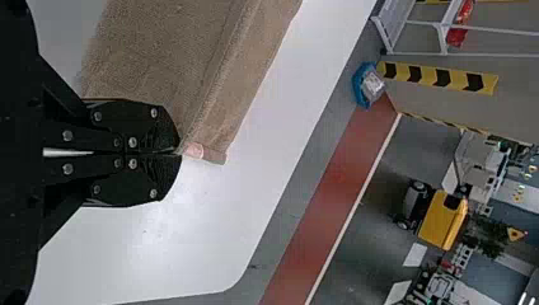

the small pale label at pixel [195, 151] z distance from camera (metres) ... 0.32
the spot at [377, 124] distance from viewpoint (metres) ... 2.61
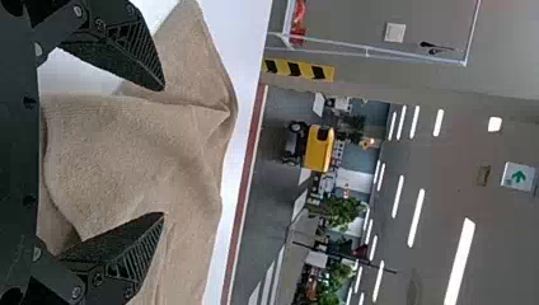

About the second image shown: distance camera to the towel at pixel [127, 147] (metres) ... 0.26
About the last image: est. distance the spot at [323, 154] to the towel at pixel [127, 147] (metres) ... 4.46
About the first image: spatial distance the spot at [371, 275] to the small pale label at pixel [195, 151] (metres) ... 4.72
